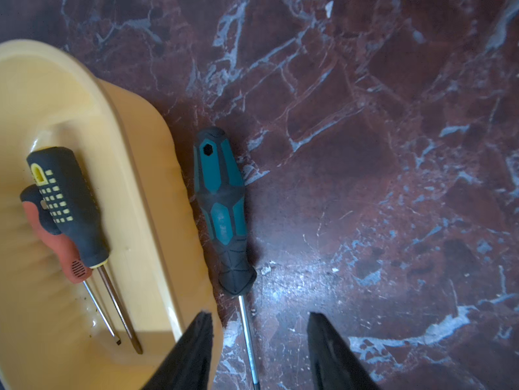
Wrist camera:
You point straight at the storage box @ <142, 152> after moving 6.4cm to the left and 5.4cm up.
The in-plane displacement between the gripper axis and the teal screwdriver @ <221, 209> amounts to 2.4cm to the left and 1.9cm up.
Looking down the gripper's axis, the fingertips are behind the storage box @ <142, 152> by 5.3cm.
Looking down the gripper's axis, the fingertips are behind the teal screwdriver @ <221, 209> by 5.8cm.
